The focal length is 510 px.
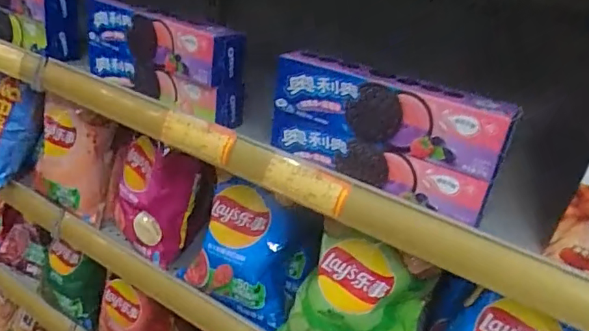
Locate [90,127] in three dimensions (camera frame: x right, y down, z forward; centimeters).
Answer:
(-28.8, -5.4, 71.5)

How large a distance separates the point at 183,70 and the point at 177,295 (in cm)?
30.7

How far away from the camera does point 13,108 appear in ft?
2.548

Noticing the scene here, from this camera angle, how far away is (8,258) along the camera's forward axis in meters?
1.002

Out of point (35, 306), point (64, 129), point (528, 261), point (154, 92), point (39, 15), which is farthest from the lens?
point (35, 306)

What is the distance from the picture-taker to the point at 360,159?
0.452 meters

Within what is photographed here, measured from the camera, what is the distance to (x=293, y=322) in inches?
22.03

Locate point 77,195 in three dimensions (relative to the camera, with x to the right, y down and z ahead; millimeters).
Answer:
(-319, 45, 746)

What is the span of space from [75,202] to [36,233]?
11.81 inches

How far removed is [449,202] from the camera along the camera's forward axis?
1.386 ft

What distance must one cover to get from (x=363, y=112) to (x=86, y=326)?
2.273 ft

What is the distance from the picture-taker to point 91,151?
705 millimetres

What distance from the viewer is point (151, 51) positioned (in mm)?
543

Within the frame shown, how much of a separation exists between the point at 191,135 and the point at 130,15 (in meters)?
0.143

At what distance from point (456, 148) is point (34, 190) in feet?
2.171

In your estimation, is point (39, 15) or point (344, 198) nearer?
point (344, 198)

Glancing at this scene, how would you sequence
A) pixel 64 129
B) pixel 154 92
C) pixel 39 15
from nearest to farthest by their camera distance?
pixel 154 92 < pixel 39 15 < pixel 64 129

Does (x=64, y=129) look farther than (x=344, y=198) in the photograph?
Yes

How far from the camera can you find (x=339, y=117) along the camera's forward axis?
45.3 centimetres

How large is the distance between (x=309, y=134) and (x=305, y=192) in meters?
0.055

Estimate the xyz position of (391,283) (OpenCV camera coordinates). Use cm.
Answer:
(9.9, 12.0, 51.5)

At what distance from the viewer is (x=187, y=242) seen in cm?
74.2

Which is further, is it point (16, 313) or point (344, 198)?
point (16, 313)
